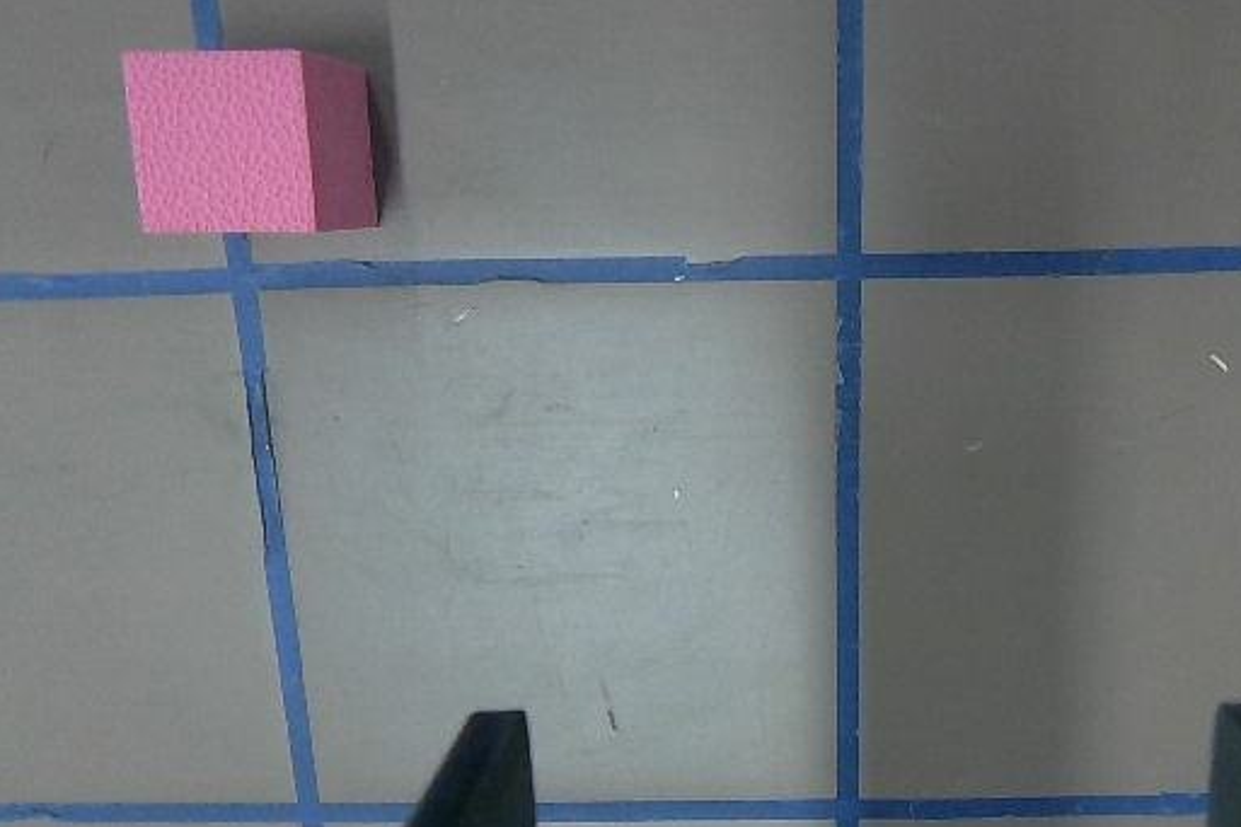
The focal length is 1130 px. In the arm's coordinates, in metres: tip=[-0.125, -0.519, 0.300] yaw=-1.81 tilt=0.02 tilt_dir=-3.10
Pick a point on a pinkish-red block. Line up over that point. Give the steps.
Pinkish-red block: pixel (250, 141)
Spot straight below the gripper: (830, 377)
Error right in the image ≈ -0.192 m
Error up in the image ≈ 0.092 m
Image right, in the arm's axes = (cos(yaw), sin(yaw)) = (cos(-1.81), sin(-1.81)) = (-0.237, -0.972)
Image up, in the arm's axes = (-sin(yaw), cos(yaw)) = (0.972, -0.237)
Move = error right × image right + error up × image up = -0.192 × (-0.237, -0.972) + 0.092 × (0.972, -0.237) = (0.135, 0.165) m
Goal = tip + move = (-0.125, -0.519) + (0.135, 0.165) = (0.010, -0.354) m
Length of the move = √(0.135² + 0.165²) = 0.213 m
Already lined up (within 0.02 m)? 0.213 ≥ 0.02, so no
